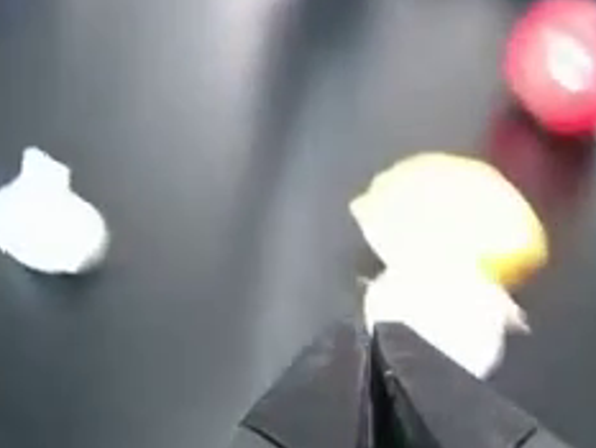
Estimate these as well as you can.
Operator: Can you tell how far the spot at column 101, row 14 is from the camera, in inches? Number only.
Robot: 18.5
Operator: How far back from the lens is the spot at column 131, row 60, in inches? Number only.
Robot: 17.2
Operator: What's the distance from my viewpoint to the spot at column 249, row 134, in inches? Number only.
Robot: 15.9
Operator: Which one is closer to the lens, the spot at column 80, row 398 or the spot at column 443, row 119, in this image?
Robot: spot at column 80, row 398
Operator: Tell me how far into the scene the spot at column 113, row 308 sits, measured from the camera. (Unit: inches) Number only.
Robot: 12.0
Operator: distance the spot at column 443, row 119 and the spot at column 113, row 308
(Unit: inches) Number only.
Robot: 8.7
